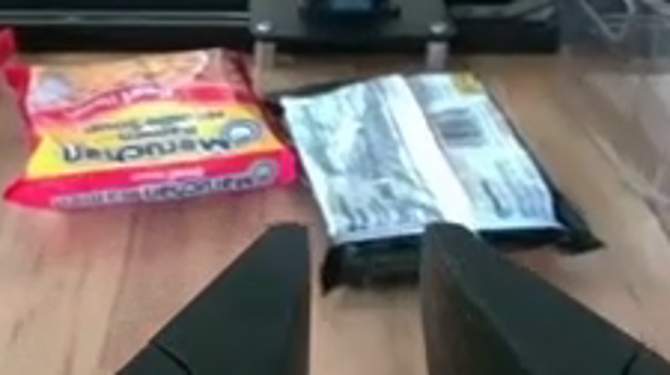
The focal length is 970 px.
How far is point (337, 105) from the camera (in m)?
0.49
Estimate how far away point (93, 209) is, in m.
0.47
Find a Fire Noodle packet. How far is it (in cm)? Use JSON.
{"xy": [147, 126], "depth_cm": 47.7}
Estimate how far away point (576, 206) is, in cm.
47.6
